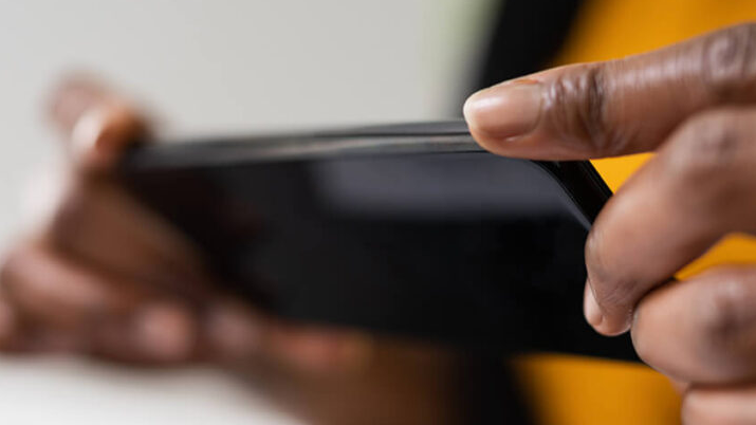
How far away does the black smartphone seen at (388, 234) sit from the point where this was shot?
Somewhere near 0.400 m.

